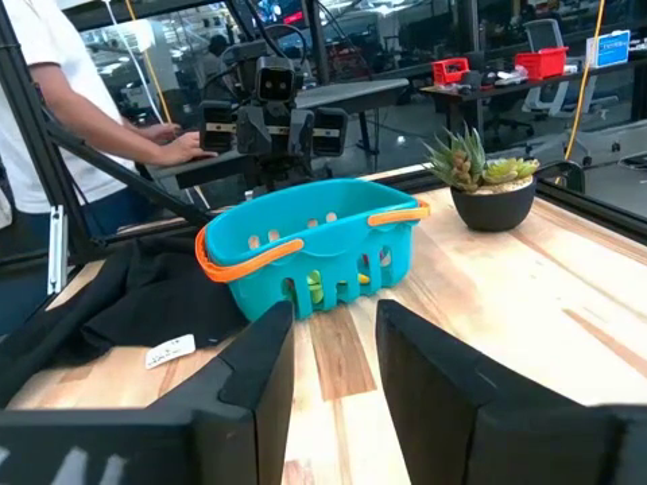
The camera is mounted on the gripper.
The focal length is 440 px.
Hey, how wide's the basket at pixel x=307, y=247? Tell me briefly. Answer: Somewhere near 21.7 cm.
